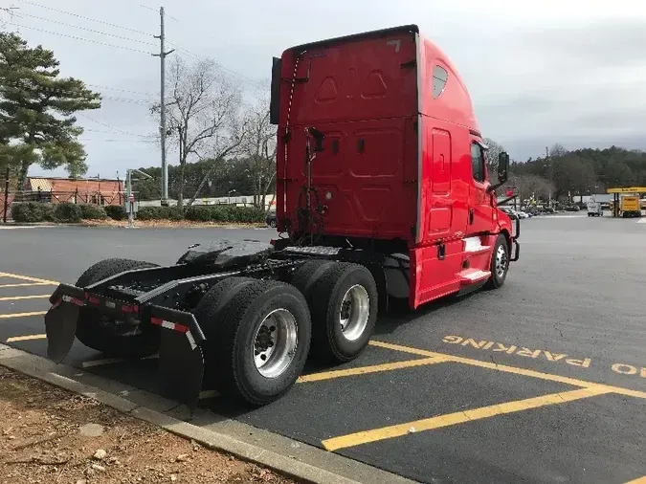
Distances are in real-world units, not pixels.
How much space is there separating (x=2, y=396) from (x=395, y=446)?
3082 mm

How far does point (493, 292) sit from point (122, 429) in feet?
23.7

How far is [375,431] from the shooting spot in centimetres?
392

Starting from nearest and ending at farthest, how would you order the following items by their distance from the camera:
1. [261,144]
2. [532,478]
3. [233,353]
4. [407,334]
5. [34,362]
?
[532,478]
[233,353]
[34,362]
[407,334]
[261,144]

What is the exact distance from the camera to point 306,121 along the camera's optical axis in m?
7.48

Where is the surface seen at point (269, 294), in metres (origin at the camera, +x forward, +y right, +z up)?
(4.36, -0.42, -0.41)

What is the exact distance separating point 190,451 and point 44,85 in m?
41.5

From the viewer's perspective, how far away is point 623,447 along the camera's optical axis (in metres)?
3.72

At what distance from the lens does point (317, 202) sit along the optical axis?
24.3 ft

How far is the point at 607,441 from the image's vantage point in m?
3.80

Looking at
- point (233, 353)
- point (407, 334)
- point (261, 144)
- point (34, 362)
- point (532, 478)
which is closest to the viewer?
point (532, 478)

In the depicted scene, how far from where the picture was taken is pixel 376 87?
6.86m

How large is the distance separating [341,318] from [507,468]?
2.41 meters

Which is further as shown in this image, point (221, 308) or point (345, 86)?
point (345, 86)

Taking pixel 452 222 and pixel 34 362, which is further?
pixel 452 222

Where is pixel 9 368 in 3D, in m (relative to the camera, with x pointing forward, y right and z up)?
(5.05, -2.87, -1.16)

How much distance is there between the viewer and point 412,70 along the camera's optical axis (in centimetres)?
657

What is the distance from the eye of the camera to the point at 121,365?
17.4 feet

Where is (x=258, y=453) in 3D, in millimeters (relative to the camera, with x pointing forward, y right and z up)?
(3461, -401, -1326)

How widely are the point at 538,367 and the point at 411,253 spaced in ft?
6.28

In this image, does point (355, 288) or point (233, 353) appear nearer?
point (233, 353)

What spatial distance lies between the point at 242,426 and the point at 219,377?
0.39 meters

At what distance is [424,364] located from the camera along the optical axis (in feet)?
17.9
